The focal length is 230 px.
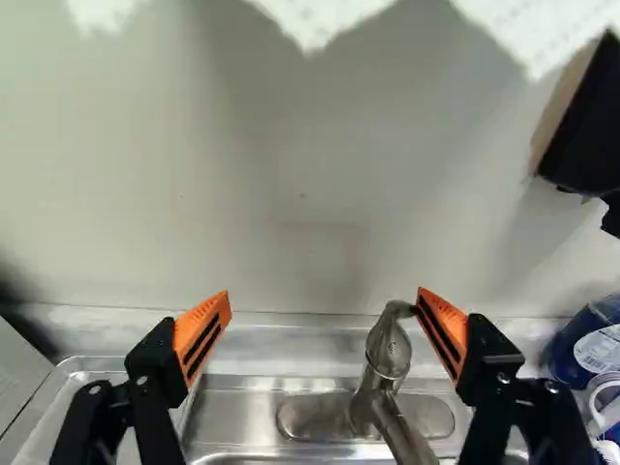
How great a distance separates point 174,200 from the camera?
0.259 m

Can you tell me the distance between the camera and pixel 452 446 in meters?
0.319

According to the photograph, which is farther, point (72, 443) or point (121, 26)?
point (121, 26)

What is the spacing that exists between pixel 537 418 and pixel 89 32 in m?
0.374

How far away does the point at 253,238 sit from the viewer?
11.42 inches

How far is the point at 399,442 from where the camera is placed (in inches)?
7.30

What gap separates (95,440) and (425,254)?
324 mm

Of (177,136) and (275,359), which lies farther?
(275,359)

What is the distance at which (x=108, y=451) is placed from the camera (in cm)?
9.3

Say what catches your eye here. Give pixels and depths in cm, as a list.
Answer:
- tap (388,354): 23.6 cm

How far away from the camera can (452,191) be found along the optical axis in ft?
0.840

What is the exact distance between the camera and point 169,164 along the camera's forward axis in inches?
9.25

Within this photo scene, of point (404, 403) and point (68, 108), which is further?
point (404, 403)

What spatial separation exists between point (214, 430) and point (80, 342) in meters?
0.260

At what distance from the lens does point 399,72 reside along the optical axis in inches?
7.61

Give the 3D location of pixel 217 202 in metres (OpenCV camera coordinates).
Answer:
(-0.114, -0.044, 0.261)

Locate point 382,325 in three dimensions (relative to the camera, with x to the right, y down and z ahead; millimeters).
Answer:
(64, 84, 233)

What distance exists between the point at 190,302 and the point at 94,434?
0.964ft
